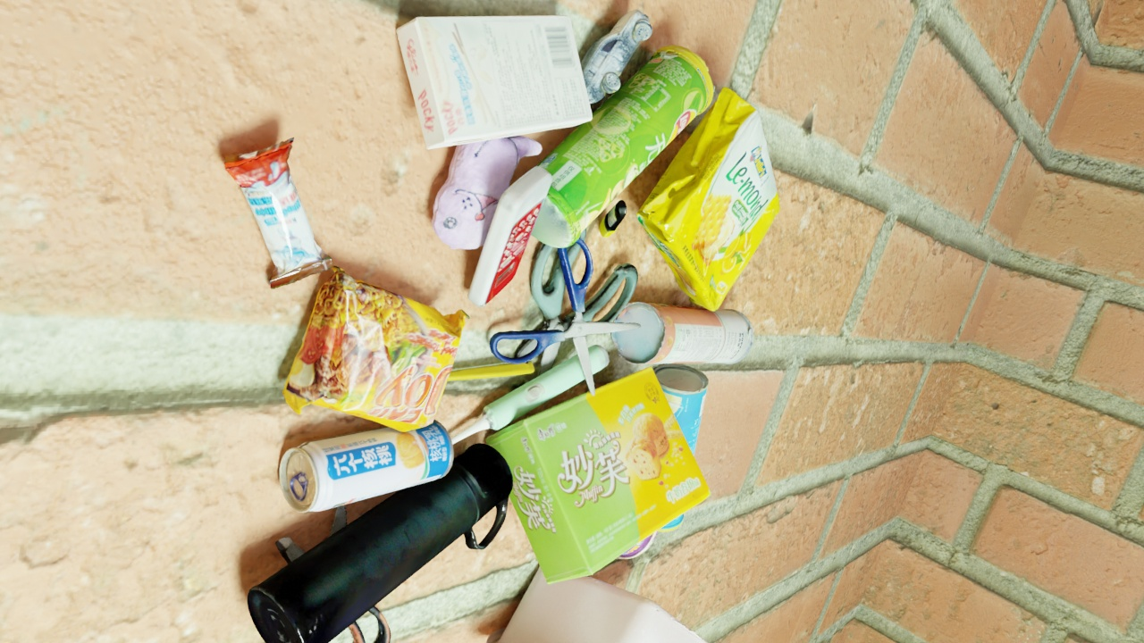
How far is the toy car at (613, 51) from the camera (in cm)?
70.8
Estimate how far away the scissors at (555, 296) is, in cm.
82.0
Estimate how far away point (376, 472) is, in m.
0.63
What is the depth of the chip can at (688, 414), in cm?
103.7
